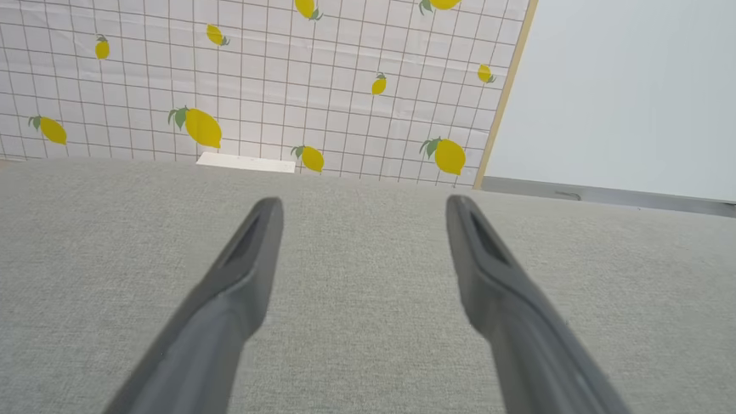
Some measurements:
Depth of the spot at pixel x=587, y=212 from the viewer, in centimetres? Estimated at 52.1 cm.
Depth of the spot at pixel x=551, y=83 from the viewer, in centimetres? Roughly 114.8 cm from the viewpoint.
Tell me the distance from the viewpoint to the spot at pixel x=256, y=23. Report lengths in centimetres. Maybe 83.8 cm.
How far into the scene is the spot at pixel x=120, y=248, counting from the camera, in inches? It's about 13.0 in away.
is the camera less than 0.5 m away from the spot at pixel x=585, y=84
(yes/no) no
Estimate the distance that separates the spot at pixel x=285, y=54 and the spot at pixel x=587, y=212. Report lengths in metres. approx 0.661 m
